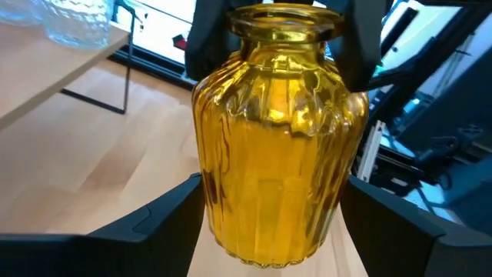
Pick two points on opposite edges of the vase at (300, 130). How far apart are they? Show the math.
Real size ≈ 5.4 cm
Edges: (197, 144), (365, 122)
Size in pixels = √((365 − 197)² + (144 − 122)²) = 169 px
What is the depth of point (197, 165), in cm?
41.2
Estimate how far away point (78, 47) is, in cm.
27.2
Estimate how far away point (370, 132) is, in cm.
57.8
